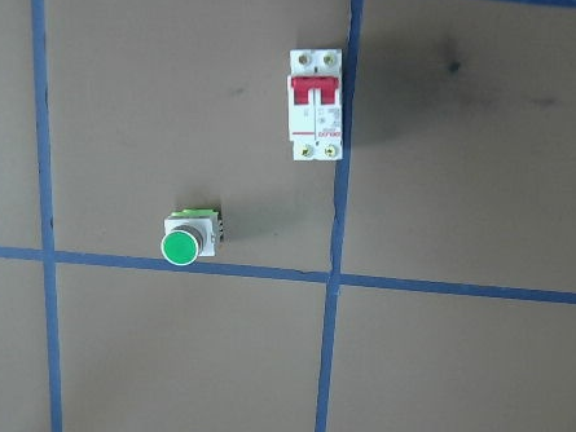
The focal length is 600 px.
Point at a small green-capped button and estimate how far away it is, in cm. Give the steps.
Location: (187, 238)
Edge pixels: (161, 243), (198, 252)
Apparent span = √((198 − 161)² + (252 − 243)²) = 38 px
Real span ≈ 2.7 cm
Distance from the camera = focal length × real span / apparent span = 600 × 2.7 / 38 = 42.6 cm
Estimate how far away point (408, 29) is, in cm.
44.7
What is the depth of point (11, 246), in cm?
49.4
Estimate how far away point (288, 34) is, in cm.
44.8
